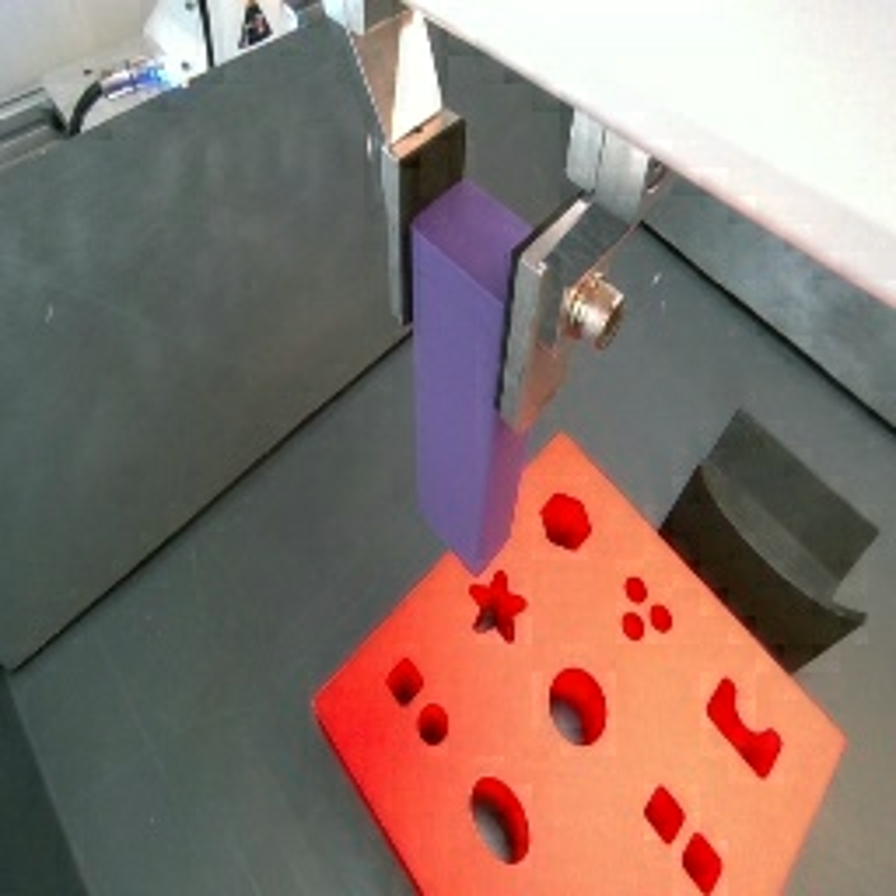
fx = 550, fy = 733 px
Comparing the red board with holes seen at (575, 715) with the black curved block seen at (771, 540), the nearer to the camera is the red board with holes.
